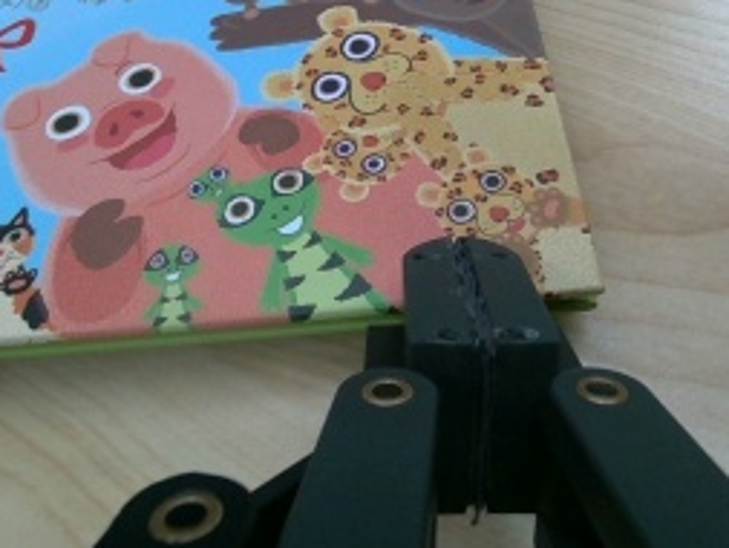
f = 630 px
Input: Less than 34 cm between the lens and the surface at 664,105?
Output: Yes
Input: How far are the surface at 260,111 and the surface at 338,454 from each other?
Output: Approximately 9.4 cm
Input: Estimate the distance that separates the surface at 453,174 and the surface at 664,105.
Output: Approximately 7.0 cm
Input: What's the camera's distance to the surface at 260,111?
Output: Approximately 13.6 cm
